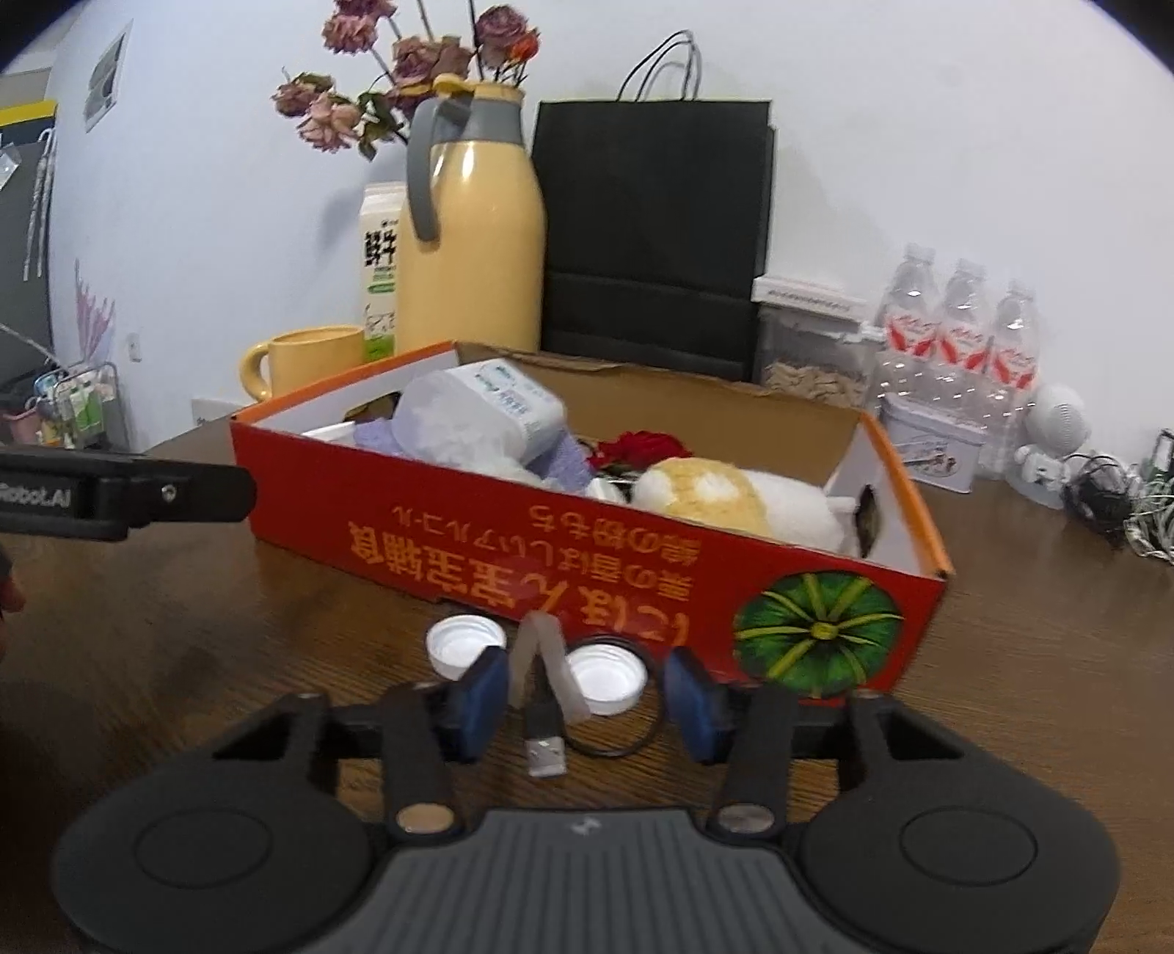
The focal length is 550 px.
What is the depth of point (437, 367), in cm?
40.0
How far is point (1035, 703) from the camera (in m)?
0.191
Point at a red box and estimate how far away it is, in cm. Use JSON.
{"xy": [825, 624], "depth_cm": 17.2}
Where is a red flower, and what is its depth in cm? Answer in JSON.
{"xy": [637, 448], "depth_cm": 28.4}
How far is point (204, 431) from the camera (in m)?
0.425
